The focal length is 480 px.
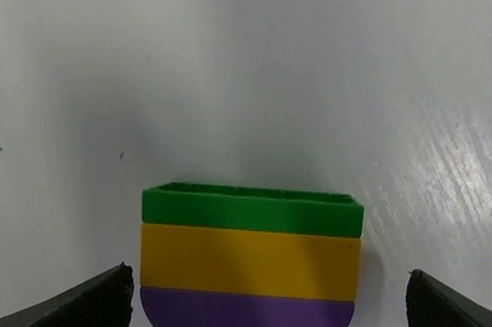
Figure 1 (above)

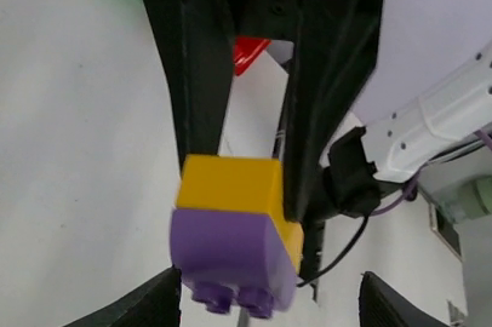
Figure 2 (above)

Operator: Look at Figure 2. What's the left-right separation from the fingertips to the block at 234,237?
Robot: 1cm to the left.
